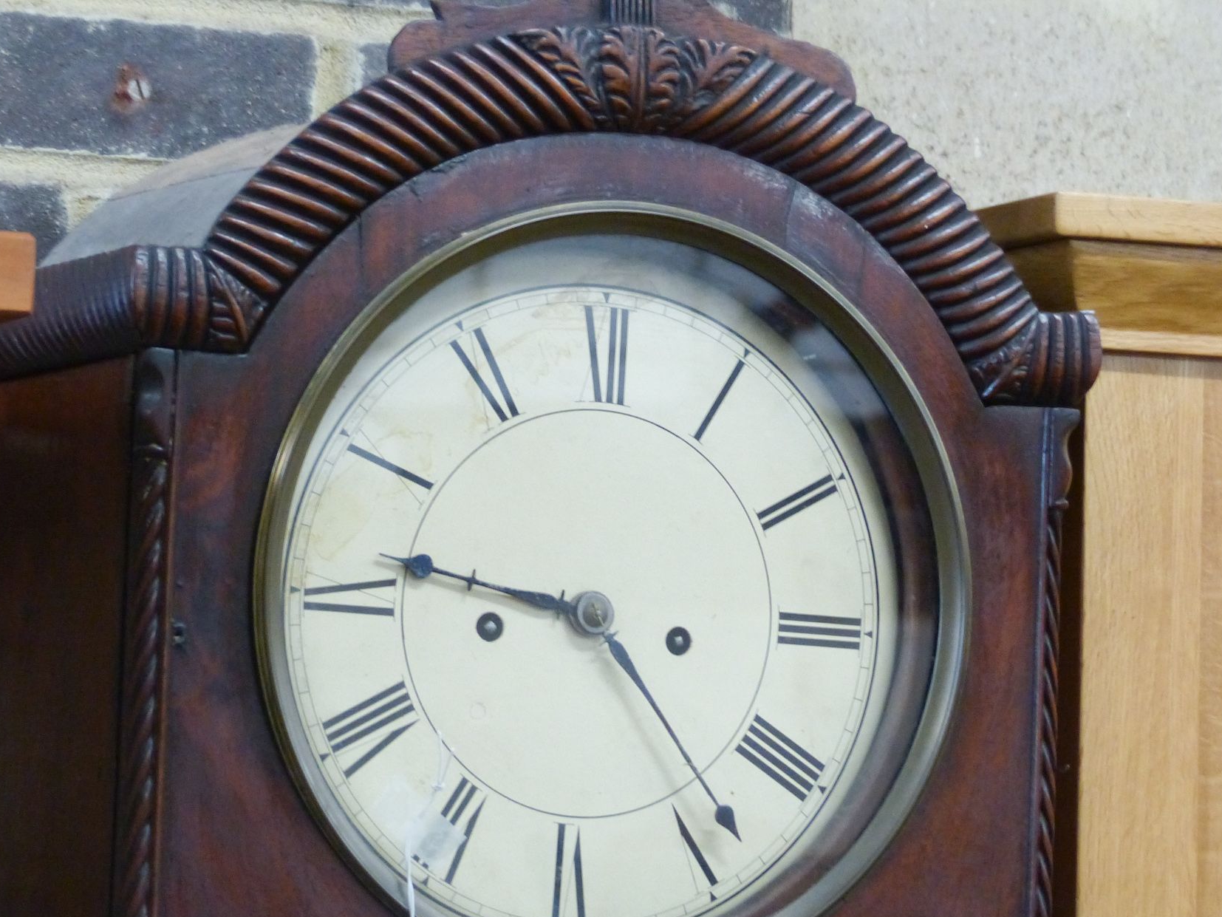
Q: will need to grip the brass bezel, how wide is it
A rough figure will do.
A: My estimate is 0.4 m.
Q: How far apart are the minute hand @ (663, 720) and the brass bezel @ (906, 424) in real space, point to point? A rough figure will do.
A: Somewhere around 0.2 m.
